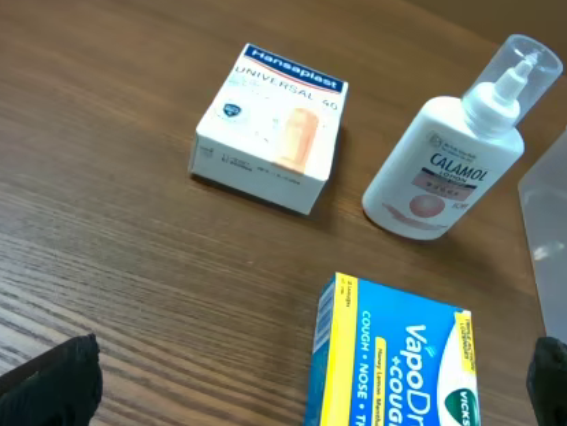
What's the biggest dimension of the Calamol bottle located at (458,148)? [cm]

Probably 14.0 cm.

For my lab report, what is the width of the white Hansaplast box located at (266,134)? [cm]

7.8 cm, roughly.

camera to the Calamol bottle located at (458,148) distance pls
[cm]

Approximately 23.9 cm.

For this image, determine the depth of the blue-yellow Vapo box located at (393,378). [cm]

20.3 cm, roughly.

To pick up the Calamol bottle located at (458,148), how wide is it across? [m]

Roughly 0.059 m.

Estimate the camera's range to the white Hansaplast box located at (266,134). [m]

The white Hansaplast box located at (266,134) sits about 0.263 m away.

